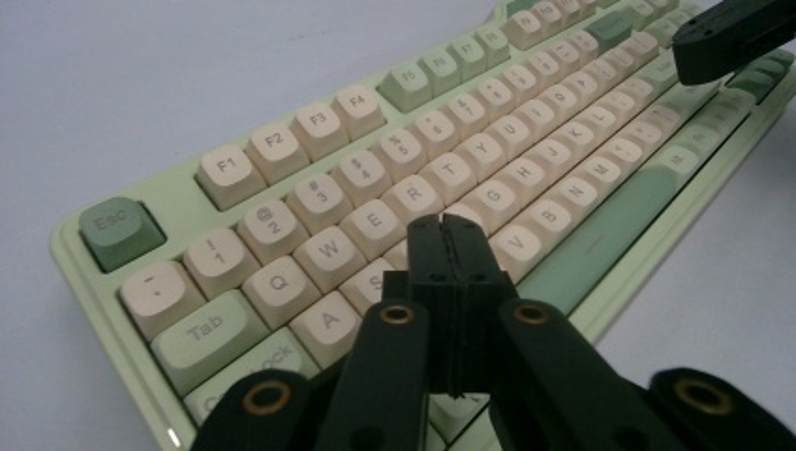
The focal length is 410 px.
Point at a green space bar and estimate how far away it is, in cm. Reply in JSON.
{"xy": [560, 282], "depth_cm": 13.7}
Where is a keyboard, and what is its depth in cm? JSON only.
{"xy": [534, 130], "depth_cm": 17.9}
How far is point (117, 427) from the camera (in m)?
0.125
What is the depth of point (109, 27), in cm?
24.2
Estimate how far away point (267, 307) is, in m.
0.119
